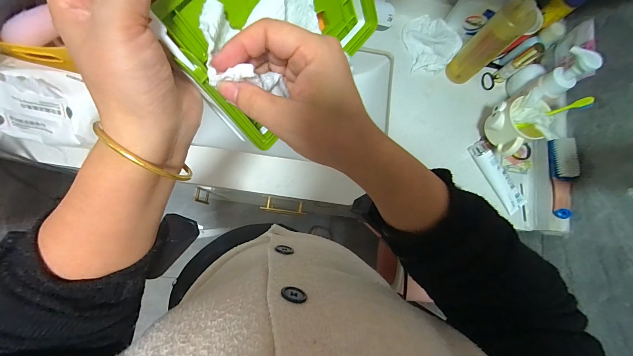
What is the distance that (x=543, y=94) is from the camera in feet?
1.758

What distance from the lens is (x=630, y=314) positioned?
0.433 metres

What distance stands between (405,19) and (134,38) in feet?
2.351

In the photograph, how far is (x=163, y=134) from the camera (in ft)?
0.545

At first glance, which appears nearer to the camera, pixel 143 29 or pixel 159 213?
pixel 143 29

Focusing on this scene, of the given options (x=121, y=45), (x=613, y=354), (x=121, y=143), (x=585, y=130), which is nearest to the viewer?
(x=121, y=45)

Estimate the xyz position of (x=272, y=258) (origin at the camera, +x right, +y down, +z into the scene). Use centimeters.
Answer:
(-4.5, 8.2, 28.3)

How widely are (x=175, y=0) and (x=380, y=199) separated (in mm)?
191

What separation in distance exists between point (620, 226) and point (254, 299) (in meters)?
0.648

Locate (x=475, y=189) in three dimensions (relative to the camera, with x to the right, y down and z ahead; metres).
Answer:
(0.357, 0.027, 0.617)

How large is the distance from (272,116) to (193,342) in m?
0.144

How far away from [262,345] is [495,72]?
77.3 centimetres

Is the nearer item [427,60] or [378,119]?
[427,60]

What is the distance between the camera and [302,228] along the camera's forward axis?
4.426 feet

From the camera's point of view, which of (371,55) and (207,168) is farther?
(371,55)

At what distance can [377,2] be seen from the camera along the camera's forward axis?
0.638m

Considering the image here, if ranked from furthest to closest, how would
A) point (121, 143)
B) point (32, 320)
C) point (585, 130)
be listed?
point (585, 130) > point (32, 320) > point (121, 143)

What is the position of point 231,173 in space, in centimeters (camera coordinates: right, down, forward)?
(-17.5, -1.0, 56.2)

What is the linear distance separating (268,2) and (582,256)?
0.685 meters

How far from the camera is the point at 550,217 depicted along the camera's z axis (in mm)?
572

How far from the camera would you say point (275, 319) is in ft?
0.619

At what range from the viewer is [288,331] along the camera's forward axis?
18.1 centimetres

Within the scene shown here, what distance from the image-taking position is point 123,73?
0.142m
